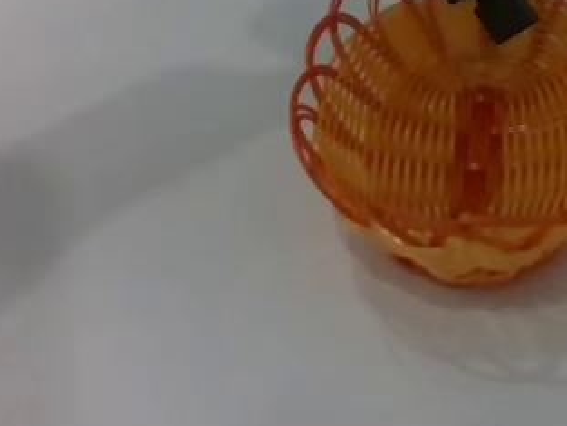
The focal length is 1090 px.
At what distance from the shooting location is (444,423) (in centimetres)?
30.8

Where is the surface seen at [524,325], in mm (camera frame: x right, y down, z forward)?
(73, 35, 333)

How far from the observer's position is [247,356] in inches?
13.34

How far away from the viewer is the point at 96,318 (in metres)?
0.36

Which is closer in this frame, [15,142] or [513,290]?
[513,290]

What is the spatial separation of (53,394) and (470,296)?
0.421ft

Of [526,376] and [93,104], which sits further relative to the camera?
[93,104]

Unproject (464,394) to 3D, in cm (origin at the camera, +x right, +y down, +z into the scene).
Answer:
(5.2, 5.2, 31.5)

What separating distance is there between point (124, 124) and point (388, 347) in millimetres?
167

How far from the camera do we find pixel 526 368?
1.046 feet

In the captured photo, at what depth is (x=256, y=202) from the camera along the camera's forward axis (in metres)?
0.40

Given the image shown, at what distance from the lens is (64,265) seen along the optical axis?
1.260ft

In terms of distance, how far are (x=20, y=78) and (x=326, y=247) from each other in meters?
0.18

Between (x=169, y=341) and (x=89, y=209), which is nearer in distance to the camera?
(x=169, y=341)

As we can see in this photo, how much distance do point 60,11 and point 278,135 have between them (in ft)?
0.52

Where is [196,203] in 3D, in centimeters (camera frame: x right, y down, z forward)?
(-3.1, -0.3, 40.1)

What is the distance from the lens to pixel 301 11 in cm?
50.5

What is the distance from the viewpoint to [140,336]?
352mm

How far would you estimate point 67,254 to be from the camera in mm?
388

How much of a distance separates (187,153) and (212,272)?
2.81 inches

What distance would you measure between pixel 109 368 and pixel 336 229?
0.290ft
